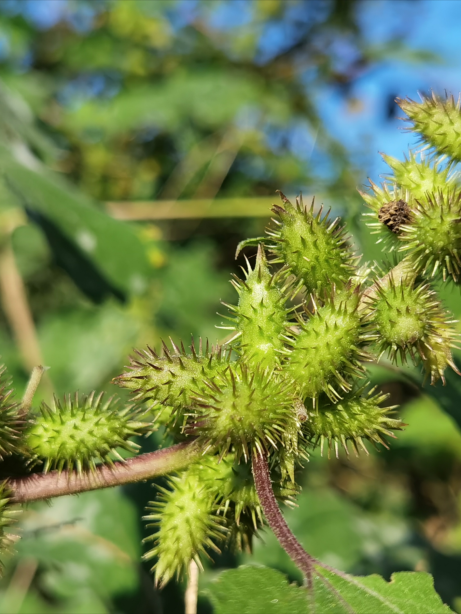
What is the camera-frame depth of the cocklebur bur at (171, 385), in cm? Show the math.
Edge pixels: (223, 345), (166, 427)
Actual size across the line of sight ≈ 1.7 cm
Size in the image = √((223 - 166)² + (427 - 345)²) = 100 px
Focal length ≈ 1370 px
Depth = focal length × actual size / size in the image = 1370 × 1.7 / 100 = 23.3 cm
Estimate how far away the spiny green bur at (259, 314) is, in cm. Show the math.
Edge pixels: (248, 263), (278, 364)
Actual size across the line of sight ≈ 1.9 cm
Size in the image = √((278 - 248)² + (364 - 263)²) = 105 px
Depth = focal length × actual size / size in the image = 1370 × 1.9 / 105 = 24.8 cm
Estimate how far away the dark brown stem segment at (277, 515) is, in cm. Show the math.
Edge pixels: (252, 460), (312, 581)
Actual size across the line of sight ≈ 2.3 cm
Size in the image = √((312 - 252)² + (581 - 460)²) = 135 px
Depth = focal length × actual size / size in the image = 1370 × 2.3 / 135 = 23.3 cm
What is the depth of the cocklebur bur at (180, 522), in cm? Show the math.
Edge pixels: (142, 557), (219, 506)
Actual size across the line of sight ≈ 1.6 cm
Size in the image = √((219 - 142)² + (557 - 506)²) = 92 px
Depth = focal length × actual size / size in the image = 1370 × 1.6 / 92 = 23.8 cm
